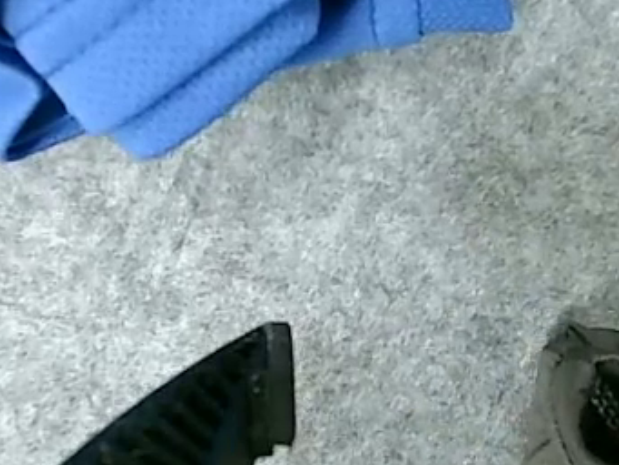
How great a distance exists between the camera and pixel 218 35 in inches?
4.14

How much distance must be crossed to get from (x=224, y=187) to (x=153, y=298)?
29 mm

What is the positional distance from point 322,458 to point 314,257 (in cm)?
4.9

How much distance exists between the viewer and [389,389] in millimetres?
179

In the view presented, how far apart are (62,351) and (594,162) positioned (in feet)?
0.382

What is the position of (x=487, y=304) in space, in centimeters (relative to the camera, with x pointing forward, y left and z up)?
(17.2, -3.7, -1.5)

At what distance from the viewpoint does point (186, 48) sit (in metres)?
0.105

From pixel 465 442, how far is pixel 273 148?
0.079 m

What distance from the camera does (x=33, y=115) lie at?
14.5cm

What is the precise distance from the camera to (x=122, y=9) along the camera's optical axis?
4.04 inches

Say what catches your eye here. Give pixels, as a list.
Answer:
- olive cuff [612, 449]

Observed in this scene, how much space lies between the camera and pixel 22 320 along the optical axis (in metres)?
0.175

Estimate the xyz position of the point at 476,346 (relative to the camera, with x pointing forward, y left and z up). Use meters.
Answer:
(0.175, -0.035, -0.024)

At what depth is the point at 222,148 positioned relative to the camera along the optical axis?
0.160 m

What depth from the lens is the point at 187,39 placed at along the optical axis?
0.105 m

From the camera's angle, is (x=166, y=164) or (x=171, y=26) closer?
(x=171, y=26)

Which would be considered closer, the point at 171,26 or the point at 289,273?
the point at 171,26

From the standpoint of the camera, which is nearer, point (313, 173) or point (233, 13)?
point (233, 13)
